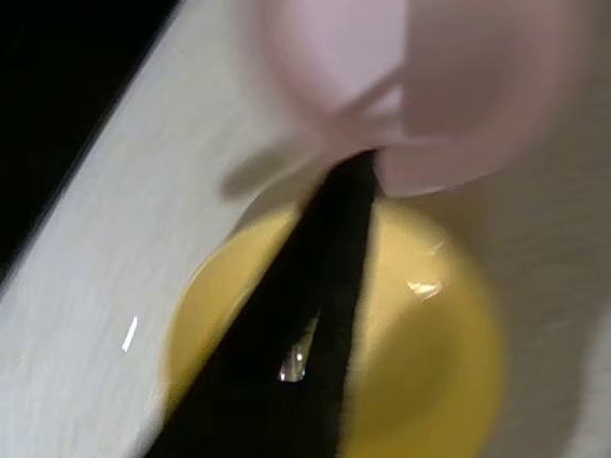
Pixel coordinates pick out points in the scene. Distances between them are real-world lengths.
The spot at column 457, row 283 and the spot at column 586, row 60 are 12.0 cm apart.
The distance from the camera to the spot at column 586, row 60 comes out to 30.4 cm.
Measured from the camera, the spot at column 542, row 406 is 30.8 cm away.
